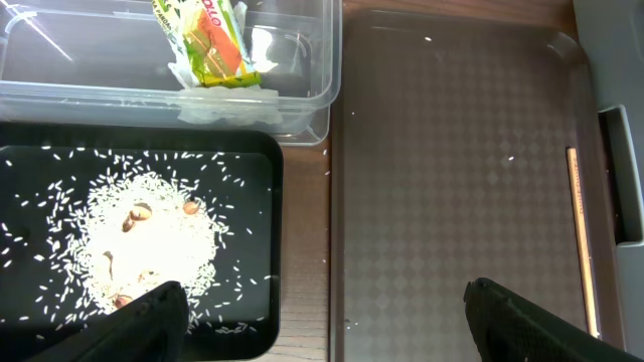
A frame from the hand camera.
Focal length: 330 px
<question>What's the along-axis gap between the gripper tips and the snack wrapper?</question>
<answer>20.9 centimetres.</answer>
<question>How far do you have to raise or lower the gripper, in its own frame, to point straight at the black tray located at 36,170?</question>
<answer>Down by 4.8 centimetres.</answer>
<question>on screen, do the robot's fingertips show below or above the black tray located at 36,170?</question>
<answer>Below.</answer>
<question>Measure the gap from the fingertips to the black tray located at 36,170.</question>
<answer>32.9 centimetres.</answer>
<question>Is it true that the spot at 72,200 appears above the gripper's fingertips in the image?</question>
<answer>Yes.</answer>
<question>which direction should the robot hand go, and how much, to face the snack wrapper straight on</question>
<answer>Left by 9.8 centimetres, up by 7.3 centimetres.</answer>
